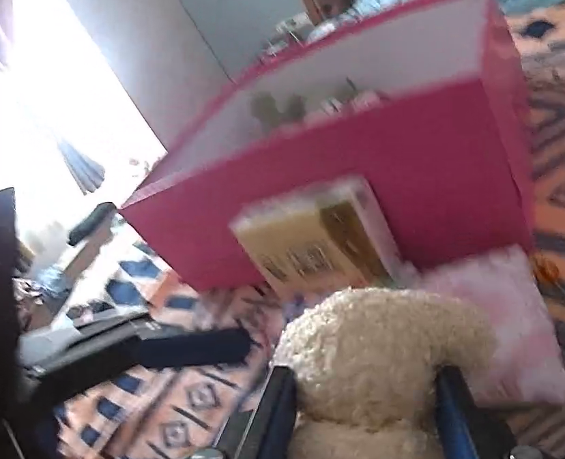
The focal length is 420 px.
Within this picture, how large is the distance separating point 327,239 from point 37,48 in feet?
8.870

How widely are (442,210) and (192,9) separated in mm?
3041

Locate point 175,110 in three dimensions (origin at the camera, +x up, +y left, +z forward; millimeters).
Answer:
(797, 736, 2689)

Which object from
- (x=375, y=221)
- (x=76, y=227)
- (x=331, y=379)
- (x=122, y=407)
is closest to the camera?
(x=331, y=379)

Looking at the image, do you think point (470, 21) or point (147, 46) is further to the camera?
point (147, 46)

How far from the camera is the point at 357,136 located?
18.6 centimetres

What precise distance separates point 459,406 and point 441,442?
0.013 m

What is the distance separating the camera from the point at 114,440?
27.7cm

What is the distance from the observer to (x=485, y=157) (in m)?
0.165

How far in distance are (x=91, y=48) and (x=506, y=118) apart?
108.85 inches

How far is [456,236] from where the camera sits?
20.2cm

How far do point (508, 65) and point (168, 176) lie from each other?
29.0cm

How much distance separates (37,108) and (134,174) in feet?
2.595

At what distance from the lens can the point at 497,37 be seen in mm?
213

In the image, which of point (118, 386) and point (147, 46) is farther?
point (147, 46)

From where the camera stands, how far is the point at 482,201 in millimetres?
181

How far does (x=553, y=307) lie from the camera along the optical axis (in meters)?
0.162

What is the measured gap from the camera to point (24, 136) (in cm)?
213.6

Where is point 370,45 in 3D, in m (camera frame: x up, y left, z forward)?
(0.182, -0.078, 0.379)

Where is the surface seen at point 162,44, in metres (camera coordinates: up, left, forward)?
(1.254, 0.855, 2.605)

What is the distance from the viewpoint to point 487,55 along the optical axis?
165 millimetres

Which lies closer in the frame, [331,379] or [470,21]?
[331,379]

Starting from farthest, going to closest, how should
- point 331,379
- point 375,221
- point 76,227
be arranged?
point 76,227 > point 375,221 > point 331,379
